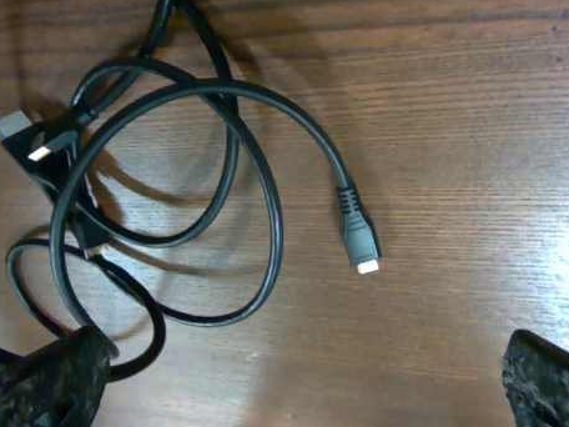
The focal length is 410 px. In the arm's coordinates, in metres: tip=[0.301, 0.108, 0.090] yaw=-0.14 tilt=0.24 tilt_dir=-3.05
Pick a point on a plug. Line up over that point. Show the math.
Plug: pixel (359, 241)
Where the gripper would land: (355, 190)
Offset right in the image: about 0.003 m
Offset up in the image: about -0.023 m
Image right, in the arm's axes = (cos(yaw), sin(yaw)) = (cos(-0.14), sin(-0.14)) = (0.990, -0.140)
Image up, in the arm's axes = (-sin(yaw), cos(yaw)) = (0.140, 0.990)
Move = offset right * image right + offset up * image up = 0.003 * (0.990, -0.140) + (-0.023) * (0.140, 0.990) = (0.000, -0.023) m
Target = tip + move = (0.301, 0.108) + (0.000, -0.023) = (0.301, 0.085) m
Distance to move = sqrt(0.000^2 + (-0.023)^2) = 0.023 m
Already lined up (within 0.02 m)? 0.023 >= 0.02, so no
